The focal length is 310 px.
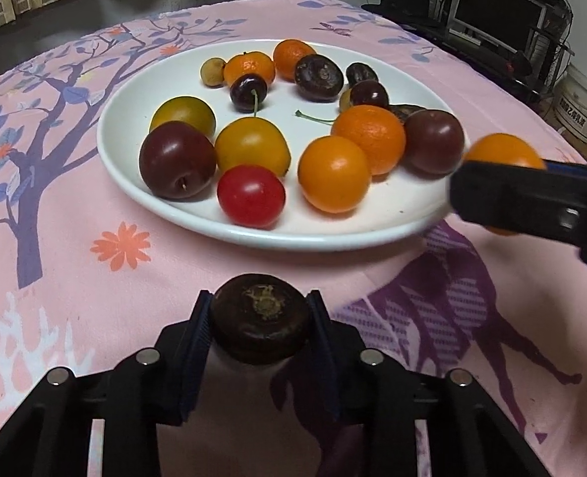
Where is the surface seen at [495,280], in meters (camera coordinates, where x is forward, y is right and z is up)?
(0.152, 0.121, -0.026)

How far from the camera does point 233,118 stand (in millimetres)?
212

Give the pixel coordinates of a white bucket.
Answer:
[580,101]

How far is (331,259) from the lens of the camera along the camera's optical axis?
150 millimetres

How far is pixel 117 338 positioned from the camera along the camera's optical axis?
0.370 ft

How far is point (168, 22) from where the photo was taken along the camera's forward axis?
37.7 cm

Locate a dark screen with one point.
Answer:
(498, 10)

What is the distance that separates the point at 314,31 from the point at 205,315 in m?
0.446

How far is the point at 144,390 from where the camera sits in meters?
0.064

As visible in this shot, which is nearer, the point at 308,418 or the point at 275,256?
the point at 308,418

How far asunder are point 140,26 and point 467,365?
57.1 centimetres

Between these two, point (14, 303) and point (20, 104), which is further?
point (20, 104)

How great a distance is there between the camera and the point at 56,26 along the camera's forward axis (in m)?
0.537

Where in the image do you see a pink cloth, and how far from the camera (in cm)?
(74, 245), 13.5 cm

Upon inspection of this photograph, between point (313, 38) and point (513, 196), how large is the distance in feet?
1.303

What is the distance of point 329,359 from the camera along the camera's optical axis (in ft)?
0.272

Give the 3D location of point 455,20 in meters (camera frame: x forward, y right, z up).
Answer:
(1.032, 0.820, 1.015)

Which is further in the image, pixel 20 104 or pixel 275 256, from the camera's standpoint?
pixel 20 104

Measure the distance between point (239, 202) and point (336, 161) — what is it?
0.159 ft

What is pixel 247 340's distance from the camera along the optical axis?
0.097 meters
